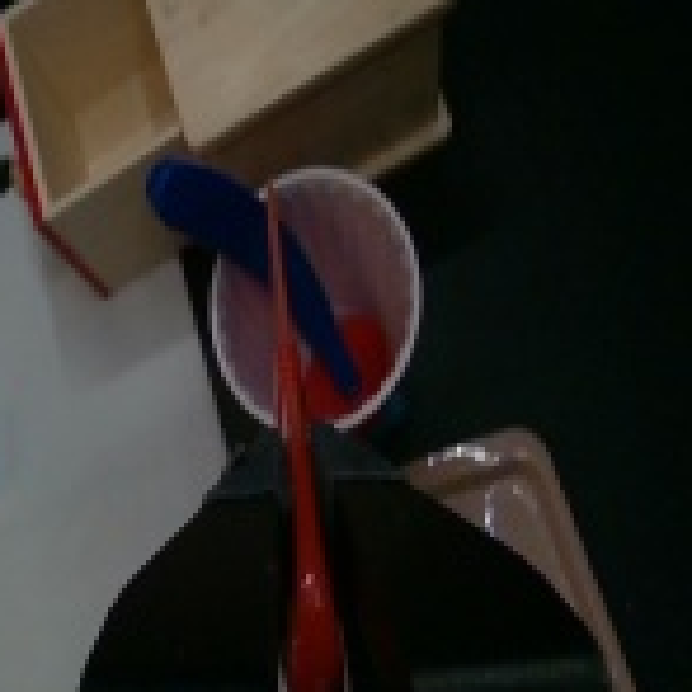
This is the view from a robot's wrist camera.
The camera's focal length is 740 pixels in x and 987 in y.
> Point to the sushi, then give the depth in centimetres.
I can't see the sushi here.
